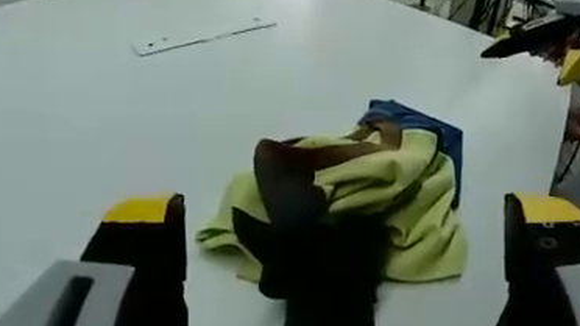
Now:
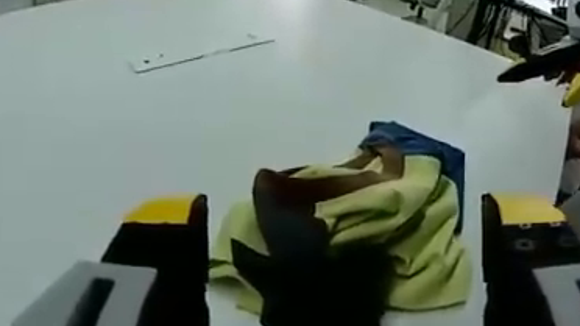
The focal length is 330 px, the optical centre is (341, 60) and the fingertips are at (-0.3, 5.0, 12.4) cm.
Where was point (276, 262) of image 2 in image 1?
[275, 230]
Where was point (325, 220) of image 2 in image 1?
[323, 188]
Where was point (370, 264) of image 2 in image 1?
[367, 234]
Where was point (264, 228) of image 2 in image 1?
[264, 196]
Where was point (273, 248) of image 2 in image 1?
[273, 216]
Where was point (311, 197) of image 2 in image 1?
[310, 166]
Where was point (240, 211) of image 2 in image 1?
[242, 180]
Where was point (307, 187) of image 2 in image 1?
[307, 156]
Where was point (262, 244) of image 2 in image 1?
[263, 211]
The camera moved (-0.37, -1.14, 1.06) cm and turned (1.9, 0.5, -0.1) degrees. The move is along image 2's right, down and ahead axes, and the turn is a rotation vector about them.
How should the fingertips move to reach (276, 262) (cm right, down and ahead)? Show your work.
In image 1: (275, 230)
Lens distortion: too large to triangulate
Depth: about 17.2 cm
Right of the camera: about -4.0 cm
Down from the camera: about 12.5 cm
Offset = (right, down, depth) - fingertips = (-4.0, 12.5, 17.2) - (-0.3, 5.0, 12.4) = (-3.7, 7.5, 4.8) cm
Is that point where the fingertips would close? no
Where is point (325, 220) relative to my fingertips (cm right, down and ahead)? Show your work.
In image 1: (323, 188)
Lens distortion: too large to triangulate
Depth: about 20.4 cm
Right of the camera: about -1.1 cm
Down from the camera: about 10.9 cm
Offset = (right, down, depth) - fingertips = (-1.1, 10.9, 20.4) - (-0.3, 5.0, 12.4) = (-0.8, 5.9, 8.0) cm
Is that point where the fingertips would close? no
